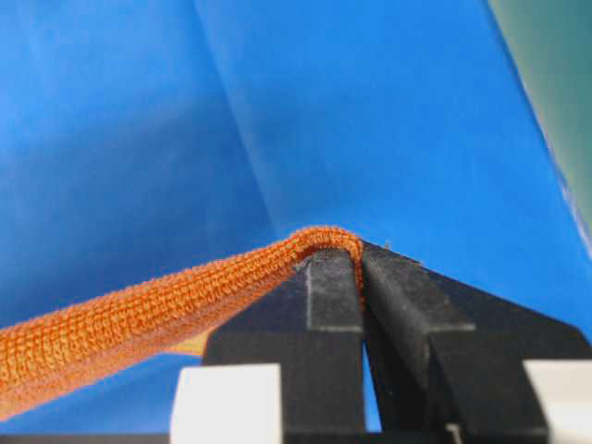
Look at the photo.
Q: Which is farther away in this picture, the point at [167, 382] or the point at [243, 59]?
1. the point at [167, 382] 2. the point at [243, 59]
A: 2.
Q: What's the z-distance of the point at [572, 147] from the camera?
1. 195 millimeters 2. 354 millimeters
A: 2.
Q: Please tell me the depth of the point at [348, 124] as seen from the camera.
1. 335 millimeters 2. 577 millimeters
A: 1.
